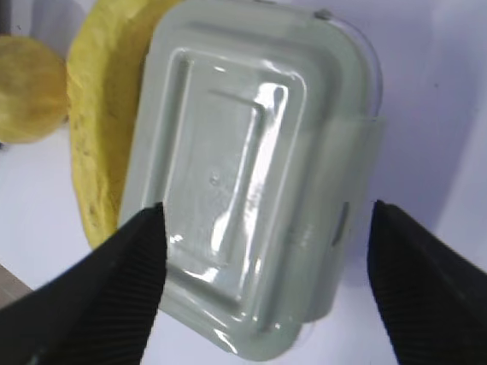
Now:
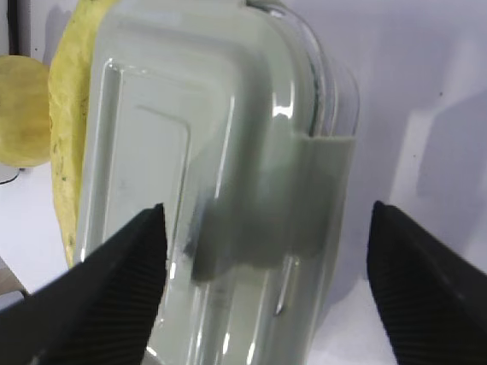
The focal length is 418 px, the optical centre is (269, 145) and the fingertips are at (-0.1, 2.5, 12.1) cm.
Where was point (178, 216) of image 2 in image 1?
[247, 179]
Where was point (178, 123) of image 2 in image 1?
[251, 106]
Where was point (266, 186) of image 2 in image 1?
[330, 158]
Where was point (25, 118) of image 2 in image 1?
[35, 96]
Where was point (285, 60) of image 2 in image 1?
[353, 60]
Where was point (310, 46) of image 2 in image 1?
[367, 50]
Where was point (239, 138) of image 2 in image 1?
[312, 120]
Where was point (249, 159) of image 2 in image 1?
[319, 136]
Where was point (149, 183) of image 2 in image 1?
[218, 154]
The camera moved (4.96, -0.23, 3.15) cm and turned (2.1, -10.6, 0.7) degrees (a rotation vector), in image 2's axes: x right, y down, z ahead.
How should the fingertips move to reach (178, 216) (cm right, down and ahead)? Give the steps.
Match in image 1: (247, 179)
Lens distortion: small
Corrected for the turn = (247, 179) rotated by (-2.1, 10.6, -0.7) degrees = (325, 195)
Shift in x = 325 - 178 = 147 px
Pixels from centre = 325 - 269 = 56 px
Depth = (focal length × move right - pixels from centre × move ahead) / shift = (418 × 4.96 - 56 × 3.15) / 147 = (2073.28 - 176.4) / 147 = 1896.88 / 147 = 12.9 cm
Right of the camera = (x - centre x) × depth / focal length = (178 - 269) × 12.9 / 418 = -2.8 cm
Down from the camera = (y - centre y) × depth / focal length = (216 - 145) × 12.9 / 418 = 2.2 cm
From the fingertips = (right, down, depth) - fingertips = (-2.8, 2.2, 12.9) - (-0.1, 2.5, 12.1) = (-2.7, -0.3, 0.8) cm
If I closed now, would that point be between the fingertips? maybe
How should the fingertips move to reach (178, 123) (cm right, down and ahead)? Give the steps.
Match in image 1: (251, 106)
Lens distortion: small
Corrected for the turn = (251, 106) rotated by (-2.1, 10.6, -0.7) degrees = (328, 121)
Shift in x = 328 - 178 = 150 px
Pixels from centre = 328 - 269 = 59 px
Depth = (focal length × move right - pixels from centre × move ahead) / shift = (418 × 4.96 - 59 × 3.15) / 150 = (2073.28 - 185.85) / 150 = 1887.43 / 150 = 12.6 cm
Right of the camera = (x - centre x) × depth / focal length = (178 - 269) × 12.6 / 418 = -2.7 cm
Down from the camera = (y - centre y) × depth / focal length = (123 - 145) × 12.6 / 418 = -0.7 cm
From the fingertips = (right, down, depth) - fingertips = (-2.7, -0.7, 12.6) - (-0.1, 2.5, 12.1) = (-2.6, -3.2, 0.5) cm
If I closed now, would that point be between the fingertips? no
